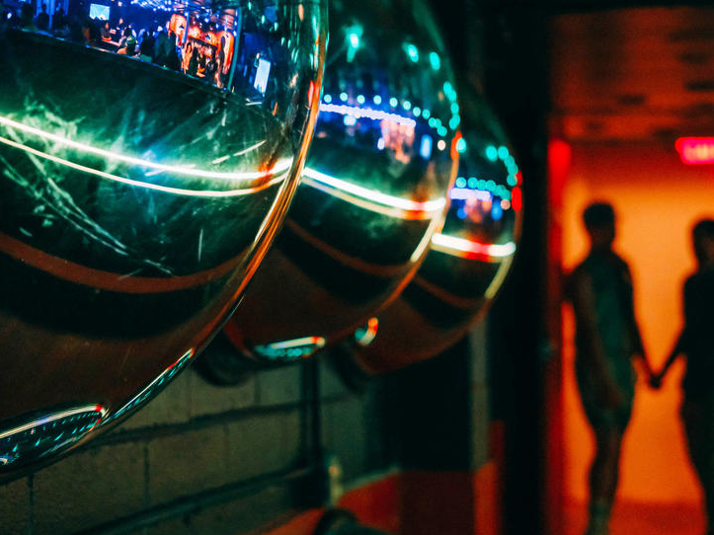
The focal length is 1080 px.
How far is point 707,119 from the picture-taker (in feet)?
19.4

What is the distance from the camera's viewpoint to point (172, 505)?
1392 mm

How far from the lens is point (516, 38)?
9.99ft

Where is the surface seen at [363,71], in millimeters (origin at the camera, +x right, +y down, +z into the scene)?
(5, -135, 740)

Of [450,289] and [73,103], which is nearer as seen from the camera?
[73,103]

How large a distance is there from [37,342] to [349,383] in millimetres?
1110

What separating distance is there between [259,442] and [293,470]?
0.26 feet

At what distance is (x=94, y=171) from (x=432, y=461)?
2.61m

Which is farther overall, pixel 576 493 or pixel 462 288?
pixel 576 493

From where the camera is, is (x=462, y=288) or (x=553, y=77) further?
(x=553, y=77)

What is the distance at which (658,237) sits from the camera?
746cm

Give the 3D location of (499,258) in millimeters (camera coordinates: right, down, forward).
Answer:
(162, -11, 1222)

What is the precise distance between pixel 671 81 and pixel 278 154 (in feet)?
13.5

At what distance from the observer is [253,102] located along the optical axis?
1.35ft

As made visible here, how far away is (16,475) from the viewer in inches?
17.3

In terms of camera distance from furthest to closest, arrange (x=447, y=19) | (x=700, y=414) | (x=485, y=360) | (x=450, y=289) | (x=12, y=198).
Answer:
(x=700, y=414) → (x=485, y=360) → (x=447, y=19) → (x=450, y=289) → (x=12, y=198)

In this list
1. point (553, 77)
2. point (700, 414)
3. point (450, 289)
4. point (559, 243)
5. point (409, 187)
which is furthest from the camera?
point (559, 243)

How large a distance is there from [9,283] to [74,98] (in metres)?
0.06

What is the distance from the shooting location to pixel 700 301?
16.2 feet

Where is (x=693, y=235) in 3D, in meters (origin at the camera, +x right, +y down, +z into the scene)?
(1.55, -0.15, 4.93)

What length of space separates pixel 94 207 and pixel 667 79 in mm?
4135

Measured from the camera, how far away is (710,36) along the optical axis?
3138 mm

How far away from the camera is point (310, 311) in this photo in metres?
0.75
